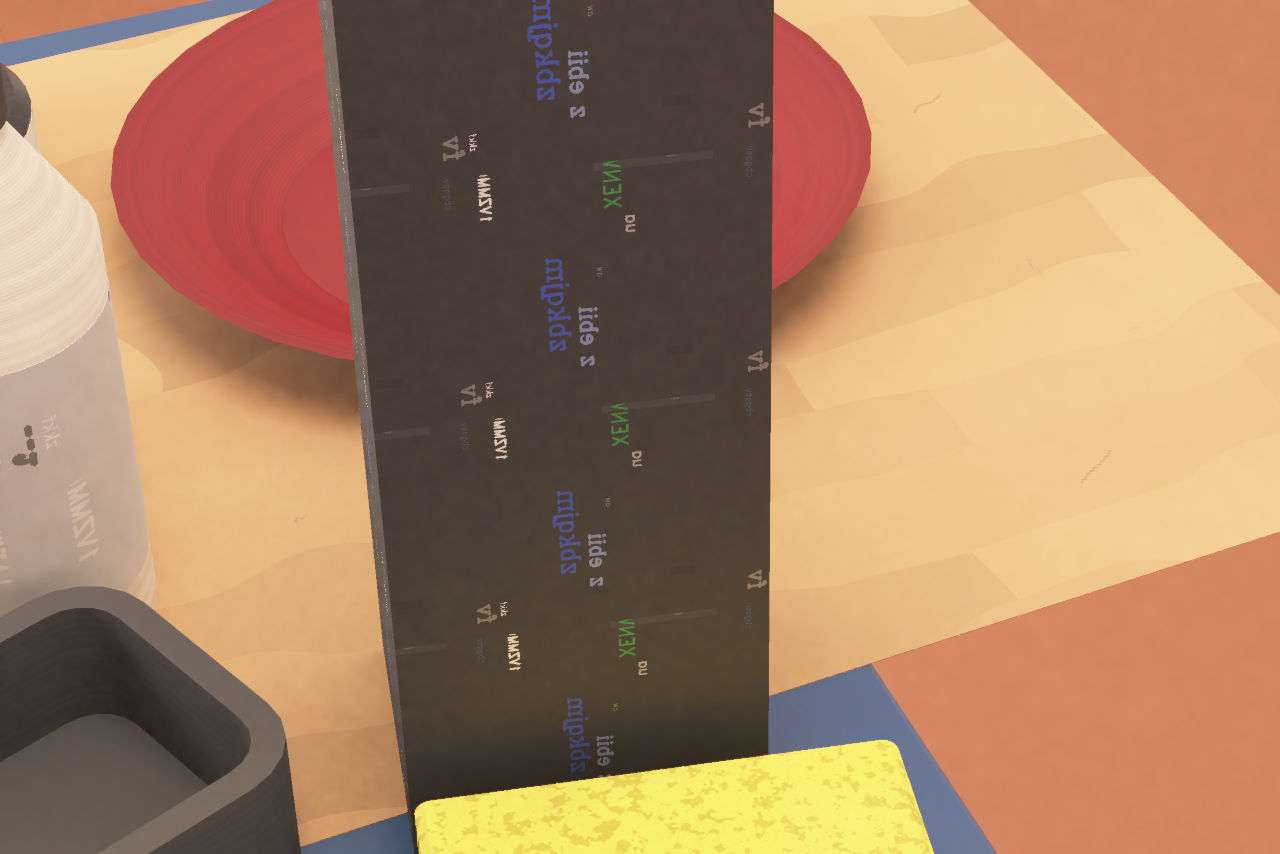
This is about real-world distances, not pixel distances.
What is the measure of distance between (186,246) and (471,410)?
24.0 cm

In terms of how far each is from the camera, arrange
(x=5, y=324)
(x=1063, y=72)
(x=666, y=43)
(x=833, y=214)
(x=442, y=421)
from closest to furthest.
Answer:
(x=666, y=43) → (x=442, y=421) → (x=5, y=324) → (x=833, y=214) → (x=1063, y=72)

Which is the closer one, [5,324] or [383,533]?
[383,533]

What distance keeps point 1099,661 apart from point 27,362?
1392mm

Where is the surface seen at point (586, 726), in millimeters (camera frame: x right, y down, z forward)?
(-11, 60, 604)

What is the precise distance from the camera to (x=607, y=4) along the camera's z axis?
0.50m

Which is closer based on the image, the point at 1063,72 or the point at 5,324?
the point at 5,324

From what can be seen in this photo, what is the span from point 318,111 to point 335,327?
0.354ft

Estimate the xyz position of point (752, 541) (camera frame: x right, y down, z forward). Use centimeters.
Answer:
(2.2, 2.2, 58.1)

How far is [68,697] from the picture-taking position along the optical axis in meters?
0.65

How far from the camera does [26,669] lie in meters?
0.64

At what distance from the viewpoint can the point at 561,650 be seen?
1.935 ft

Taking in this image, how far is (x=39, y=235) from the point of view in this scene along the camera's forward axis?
24.07 inches

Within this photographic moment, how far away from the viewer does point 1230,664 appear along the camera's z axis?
1927 millimetres

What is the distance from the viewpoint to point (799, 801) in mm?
587

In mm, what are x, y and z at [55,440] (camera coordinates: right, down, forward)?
(-123, 3, 631)

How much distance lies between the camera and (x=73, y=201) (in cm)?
62.5

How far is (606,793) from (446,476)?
0.08 metres

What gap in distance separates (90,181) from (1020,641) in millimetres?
1208

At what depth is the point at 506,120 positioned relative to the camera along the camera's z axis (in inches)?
20.19

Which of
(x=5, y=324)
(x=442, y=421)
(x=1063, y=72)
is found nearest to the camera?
(x=442, y=421)

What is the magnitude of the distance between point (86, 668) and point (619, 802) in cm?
13.1
